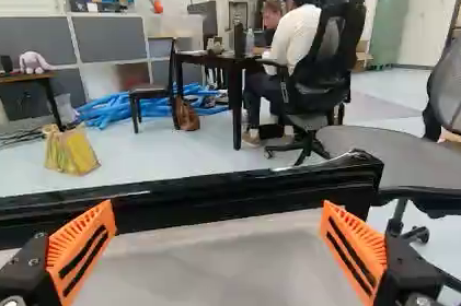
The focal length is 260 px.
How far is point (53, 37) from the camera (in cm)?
289.1
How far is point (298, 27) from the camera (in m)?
1.62
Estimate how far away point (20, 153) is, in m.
2.42
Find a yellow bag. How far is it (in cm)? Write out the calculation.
Location: (69, 150)
Edge pixels: (46, 149), (92, 149)
Apparent span = 92 − 46 = 46 px
True span ≈ 34.3 cm
Depth = focal length × true span ÷ apparent span = 260 × 34.3 ÷ 46 = 193.9 cm
